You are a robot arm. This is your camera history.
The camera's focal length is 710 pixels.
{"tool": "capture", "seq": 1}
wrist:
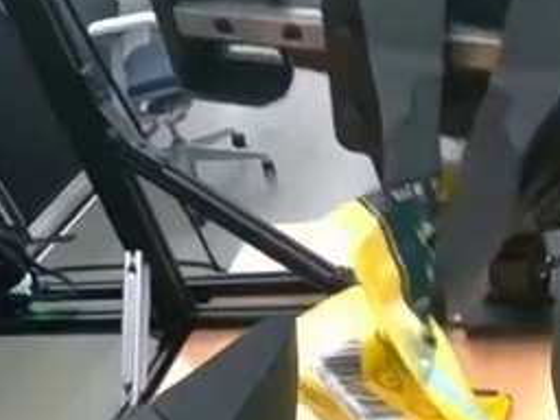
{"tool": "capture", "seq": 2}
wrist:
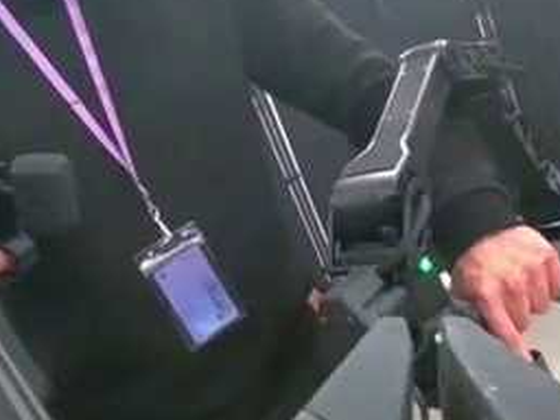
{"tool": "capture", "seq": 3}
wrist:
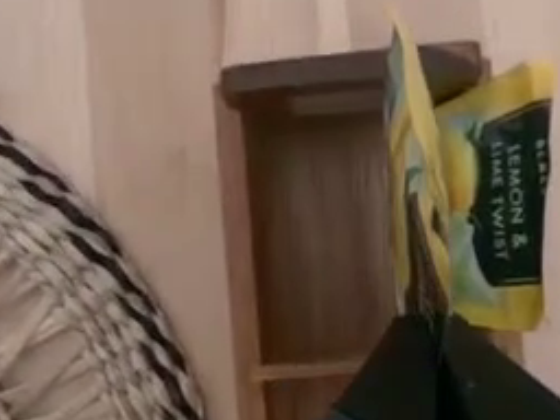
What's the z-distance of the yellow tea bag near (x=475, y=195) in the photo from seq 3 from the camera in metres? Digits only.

0.19

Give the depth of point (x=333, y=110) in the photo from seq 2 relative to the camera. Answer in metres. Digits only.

0.74

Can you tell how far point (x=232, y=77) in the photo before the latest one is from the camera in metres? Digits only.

0.69

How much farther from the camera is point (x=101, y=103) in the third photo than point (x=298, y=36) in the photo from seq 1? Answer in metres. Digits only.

0.06

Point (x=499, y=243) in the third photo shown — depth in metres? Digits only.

0.18

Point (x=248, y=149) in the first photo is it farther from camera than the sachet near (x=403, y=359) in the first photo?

yes

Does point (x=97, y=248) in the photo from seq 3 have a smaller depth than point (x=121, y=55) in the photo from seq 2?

yes

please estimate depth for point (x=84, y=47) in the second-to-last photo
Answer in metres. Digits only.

0.61

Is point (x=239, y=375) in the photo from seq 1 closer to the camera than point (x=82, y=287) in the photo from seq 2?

yes

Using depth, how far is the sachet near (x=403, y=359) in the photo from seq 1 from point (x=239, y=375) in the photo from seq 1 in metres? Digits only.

0.04

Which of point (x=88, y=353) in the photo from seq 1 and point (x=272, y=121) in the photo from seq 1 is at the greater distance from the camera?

point (x=272, y=121) in the photo from seq 1

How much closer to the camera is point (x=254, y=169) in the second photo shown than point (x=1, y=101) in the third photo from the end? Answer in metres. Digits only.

2.42

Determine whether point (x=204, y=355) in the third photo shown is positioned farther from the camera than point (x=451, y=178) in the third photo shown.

yes

